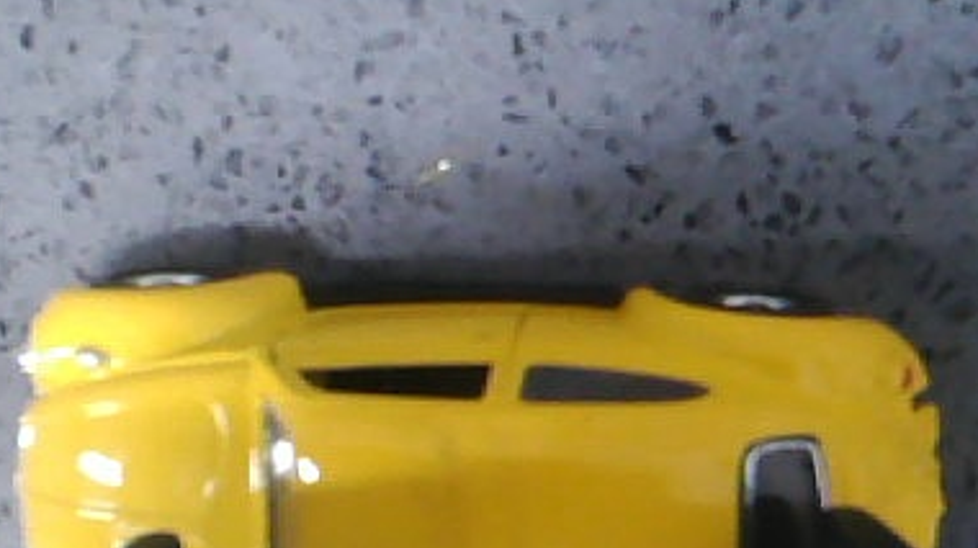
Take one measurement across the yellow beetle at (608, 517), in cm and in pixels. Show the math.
True size ~ 9.8 cm
Edges: (18, 492), (936, 531)
Apparent size = sqrt((936 - 18)**2 + (531 - 492)**2) = 919 px
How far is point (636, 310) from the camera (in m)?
0.13
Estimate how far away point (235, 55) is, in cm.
15.5
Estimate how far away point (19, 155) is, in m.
0.16
